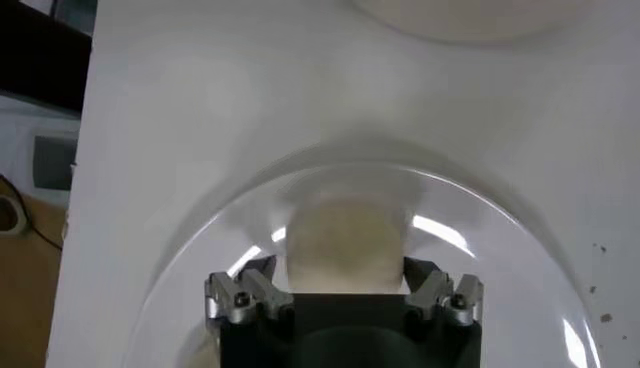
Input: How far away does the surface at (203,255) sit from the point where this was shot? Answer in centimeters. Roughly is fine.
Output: about 23 cm
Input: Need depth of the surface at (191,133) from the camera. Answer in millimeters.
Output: about 256 mm
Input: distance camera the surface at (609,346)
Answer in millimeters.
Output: about 250 mm
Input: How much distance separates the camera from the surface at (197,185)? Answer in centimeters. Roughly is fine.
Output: about 25 cm
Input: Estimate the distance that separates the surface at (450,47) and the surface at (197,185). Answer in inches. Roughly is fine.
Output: about 9 in
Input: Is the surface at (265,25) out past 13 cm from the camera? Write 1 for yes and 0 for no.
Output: 1
